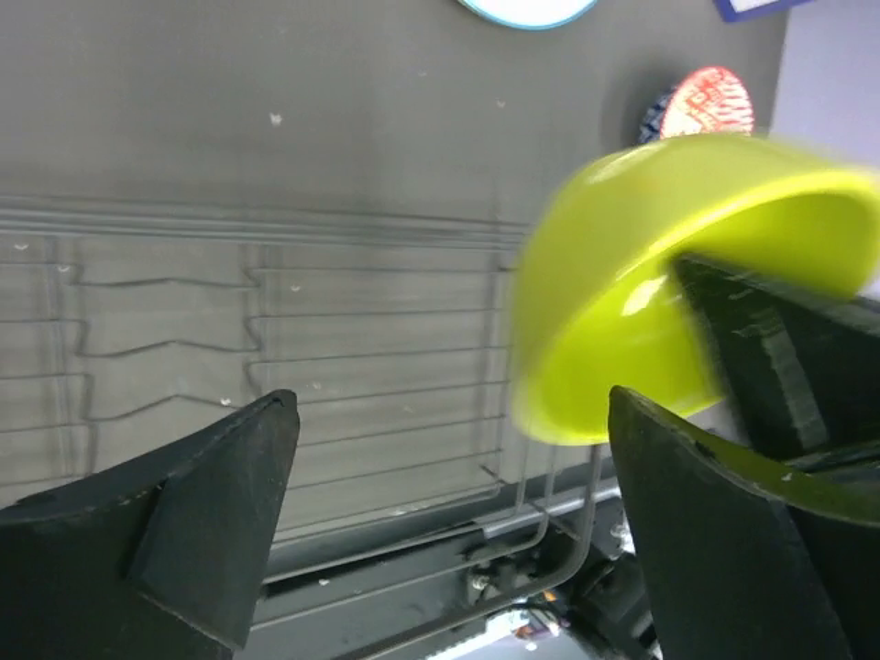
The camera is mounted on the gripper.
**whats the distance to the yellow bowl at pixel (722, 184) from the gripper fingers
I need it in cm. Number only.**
9.2

